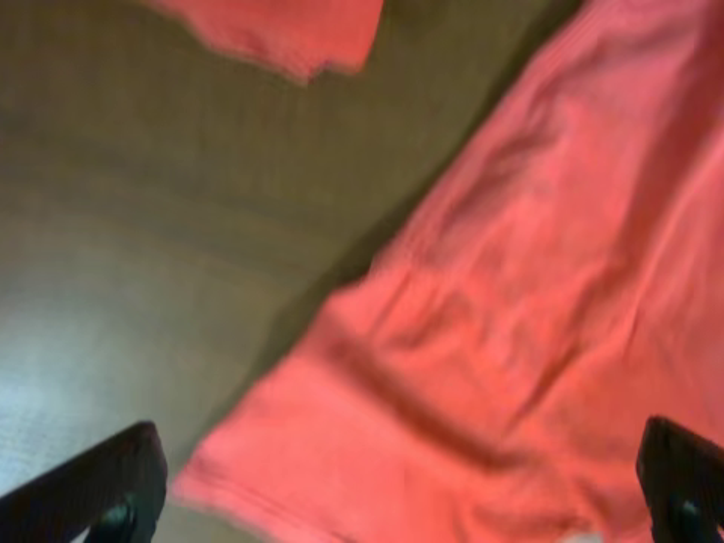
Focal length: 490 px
In this picture, how far from the camera is the point at (x=291, y=68)?
=> about 23.3 cm
How far does the camera sit from the point at (x=121, y=302)?
=> about 26.6 cm
What's the distance from my viewpoint to the point at (x=181, y=343)?
=> about 27.0 cm
how far away is the point at (x=717, y=100) from the camera in this shot
=> about 22.9 cm
Give me the range from the camera to the point at (x=41, y=424).
=> about 28.1 cm
Tell me how far into the scene the point at (x=82, y=404) sits, measured from the camera.
=> about 27.8 cm
